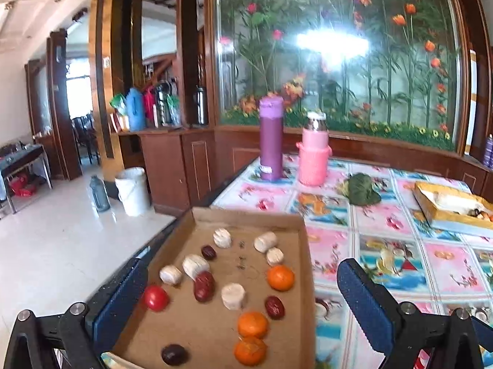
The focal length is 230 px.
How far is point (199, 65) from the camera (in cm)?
157.3
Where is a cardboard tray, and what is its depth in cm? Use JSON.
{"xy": [206, 329], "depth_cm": 22.6}
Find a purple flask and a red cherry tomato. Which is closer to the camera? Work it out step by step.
Purple flask: pixel (271, 106), depth ≈ 52.8 cm
Red cherry tomato: pixel (155, 296), depth ≈ 24.3 cm
Compare the depths: 24.3 < 52.8
Closer to the camera: red cherry tomato
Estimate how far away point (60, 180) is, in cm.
289.2
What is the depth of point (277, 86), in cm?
136.2
